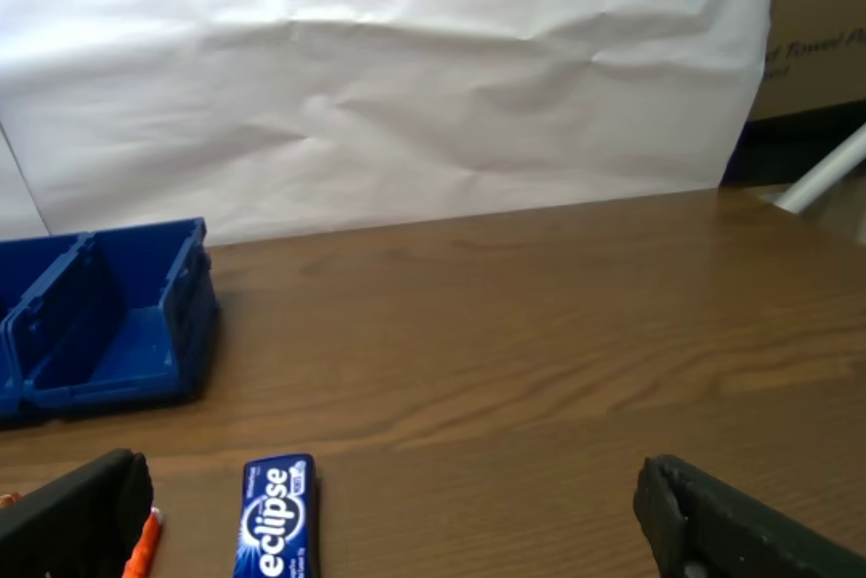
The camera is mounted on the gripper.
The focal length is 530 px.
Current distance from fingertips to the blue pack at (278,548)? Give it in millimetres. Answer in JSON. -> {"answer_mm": 183}
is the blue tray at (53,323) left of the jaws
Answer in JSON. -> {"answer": true}
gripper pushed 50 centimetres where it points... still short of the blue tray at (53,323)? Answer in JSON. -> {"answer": false}
